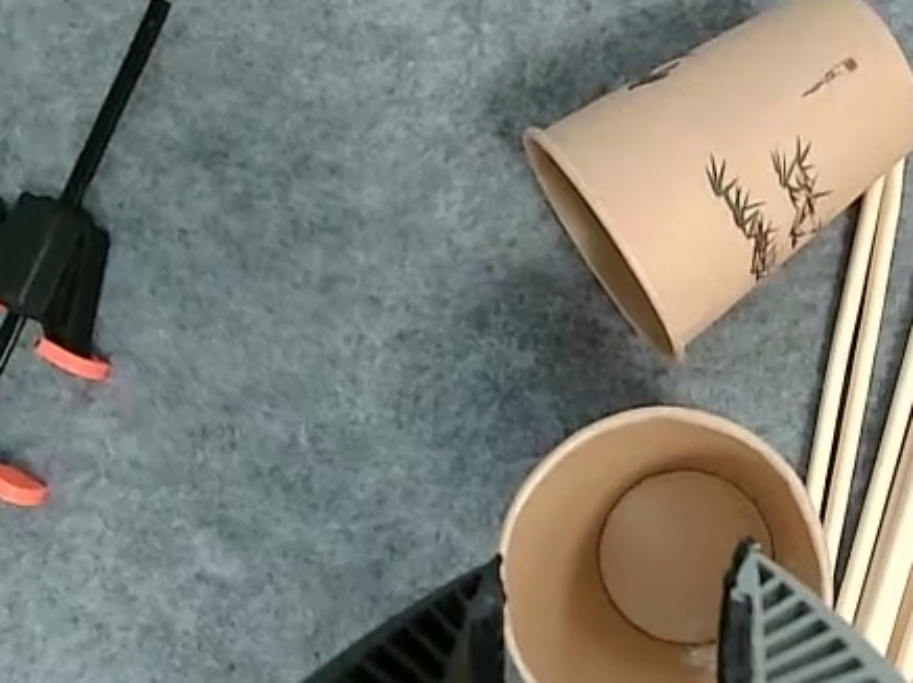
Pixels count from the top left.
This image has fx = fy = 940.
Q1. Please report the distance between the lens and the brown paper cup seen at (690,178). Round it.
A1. 9 inches.

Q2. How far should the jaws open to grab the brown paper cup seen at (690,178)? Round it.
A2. 2 inches.

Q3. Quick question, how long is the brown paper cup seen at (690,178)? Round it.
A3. 4 inches.

